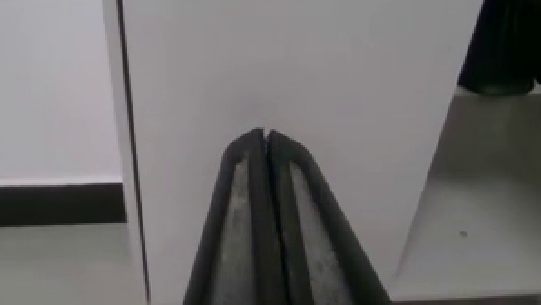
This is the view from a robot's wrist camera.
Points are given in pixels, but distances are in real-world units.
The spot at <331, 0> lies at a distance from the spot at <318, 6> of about 0.9 centimeters.
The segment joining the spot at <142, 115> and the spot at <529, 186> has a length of 58.0 centimeters.
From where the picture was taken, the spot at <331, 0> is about 41.5 centimeters away.
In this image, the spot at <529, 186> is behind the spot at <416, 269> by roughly 12.0 centimeters.
